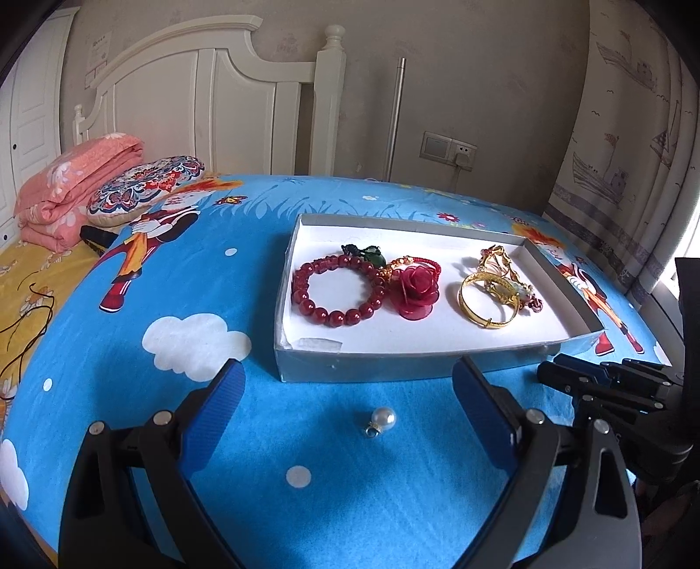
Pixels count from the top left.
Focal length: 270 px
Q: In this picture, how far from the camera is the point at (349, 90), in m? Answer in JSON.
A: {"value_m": 0.651}
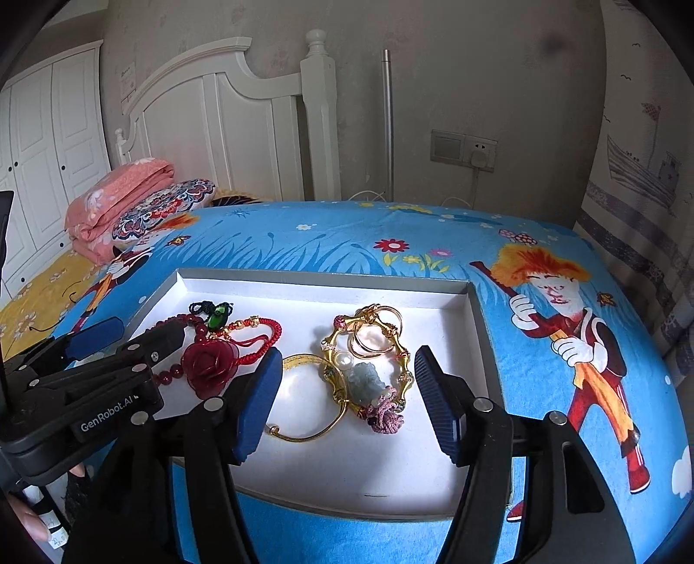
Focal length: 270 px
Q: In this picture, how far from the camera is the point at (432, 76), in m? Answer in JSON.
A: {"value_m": 0.493}
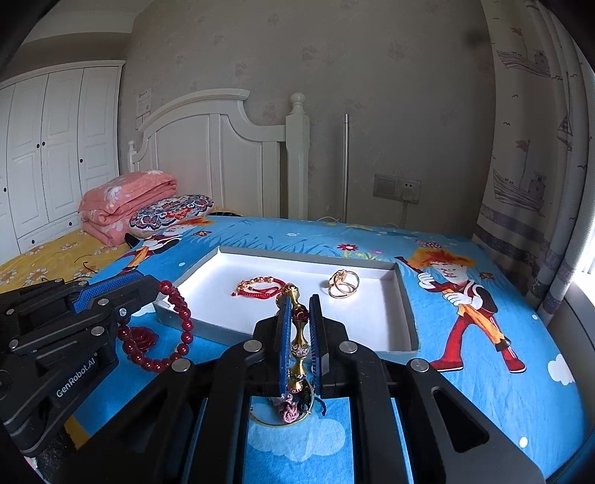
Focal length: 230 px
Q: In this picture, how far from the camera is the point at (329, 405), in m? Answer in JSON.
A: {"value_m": 0.158}
